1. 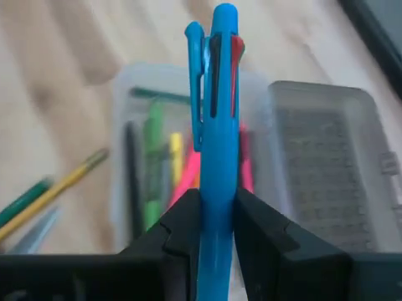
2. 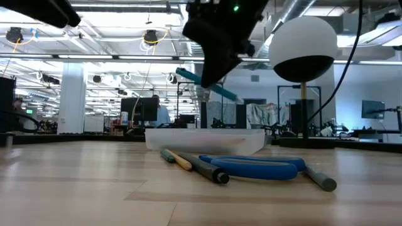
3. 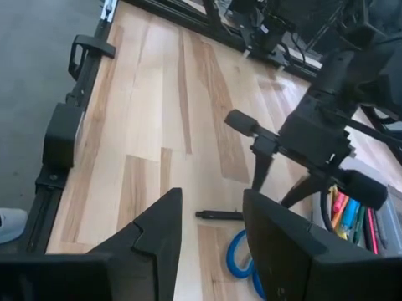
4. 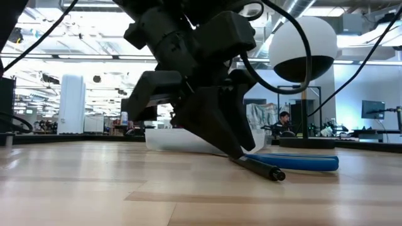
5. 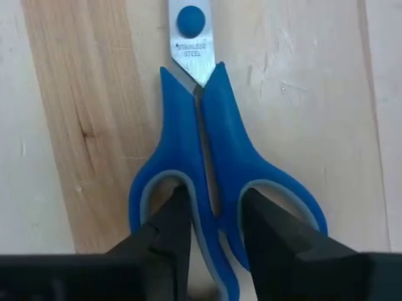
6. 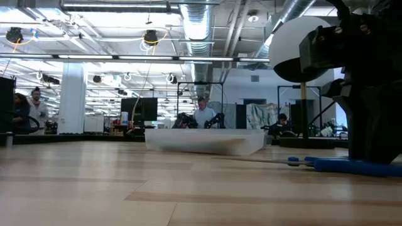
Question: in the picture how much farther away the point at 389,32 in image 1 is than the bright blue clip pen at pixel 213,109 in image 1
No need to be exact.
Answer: 11 in, approximately.

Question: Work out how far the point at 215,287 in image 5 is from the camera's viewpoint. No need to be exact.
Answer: It's 4 in away.

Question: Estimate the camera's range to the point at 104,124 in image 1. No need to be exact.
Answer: The camera is 9 in from the point at 104,124 in image 1.

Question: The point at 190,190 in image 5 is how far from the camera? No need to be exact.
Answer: 4 in or so.

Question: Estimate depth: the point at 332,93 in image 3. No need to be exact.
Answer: 11 in, roughly.

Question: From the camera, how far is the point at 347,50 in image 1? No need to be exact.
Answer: Maybe 14 in.

